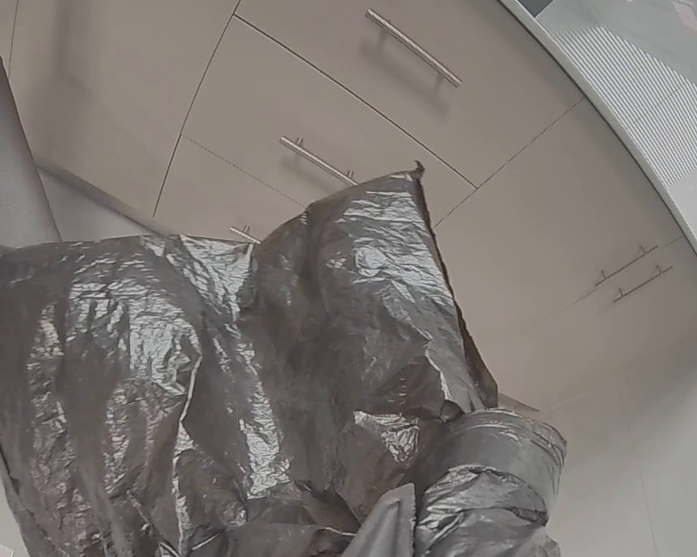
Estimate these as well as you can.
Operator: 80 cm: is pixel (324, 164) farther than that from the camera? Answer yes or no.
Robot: No.
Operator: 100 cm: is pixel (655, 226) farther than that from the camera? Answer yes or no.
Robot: No.
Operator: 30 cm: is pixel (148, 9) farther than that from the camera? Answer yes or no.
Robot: Yes.
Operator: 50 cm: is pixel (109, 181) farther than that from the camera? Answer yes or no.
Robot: Yes.
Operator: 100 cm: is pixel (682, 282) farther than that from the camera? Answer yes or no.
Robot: No.
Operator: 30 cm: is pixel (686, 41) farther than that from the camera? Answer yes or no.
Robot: Yes.
